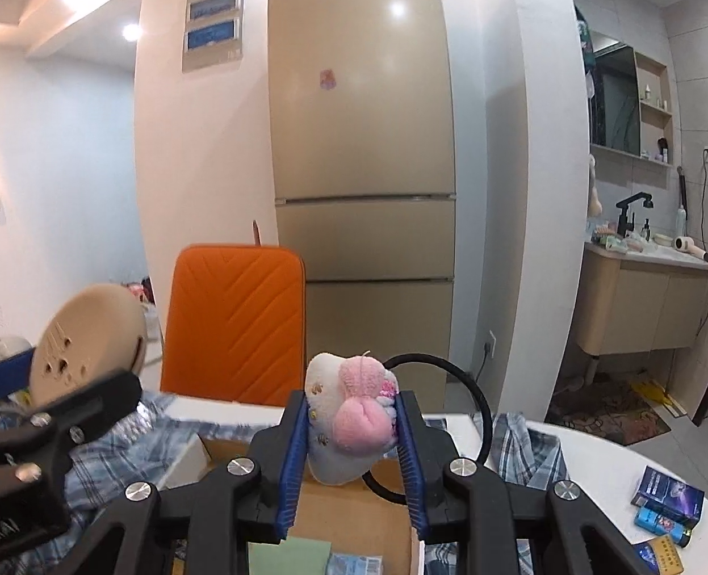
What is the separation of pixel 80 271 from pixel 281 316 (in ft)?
9.315

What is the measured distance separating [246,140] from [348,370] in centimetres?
153.5

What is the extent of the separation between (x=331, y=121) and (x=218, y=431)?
821 millimetres

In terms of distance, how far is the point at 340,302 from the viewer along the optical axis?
3.473ft

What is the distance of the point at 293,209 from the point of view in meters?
0.981

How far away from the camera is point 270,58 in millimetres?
839

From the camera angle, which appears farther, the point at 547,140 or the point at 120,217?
the point at 120,217

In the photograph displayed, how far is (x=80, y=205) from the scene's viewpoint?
2.247m

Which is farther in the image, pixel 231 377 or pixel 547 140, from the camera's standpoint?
pixel 547 140

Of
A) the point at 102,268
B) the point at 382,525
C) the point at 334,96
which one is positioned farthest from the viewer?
the point at 102,268

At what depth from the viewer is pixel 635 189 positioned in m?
1.268

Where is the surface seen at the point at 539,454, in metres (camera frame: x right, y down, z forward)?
(0.207, 0.182, 0.314)

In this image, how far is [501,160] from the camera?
1183mm

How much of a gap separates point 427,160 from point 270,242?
2.864ft

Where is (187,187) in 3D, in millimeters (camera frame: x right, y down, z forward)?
(-790, -487, 1486)

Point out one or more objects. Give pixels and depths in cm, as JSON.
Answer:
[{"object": "white table", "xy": [610, 467], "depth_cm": 28.8}, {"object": "white plush toy", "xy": [348, 422], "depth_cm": 9.7}]

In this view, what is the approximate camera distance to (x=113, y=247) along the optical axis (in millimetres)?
2659

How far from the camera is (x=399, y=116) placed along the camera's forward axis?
0.874 metres
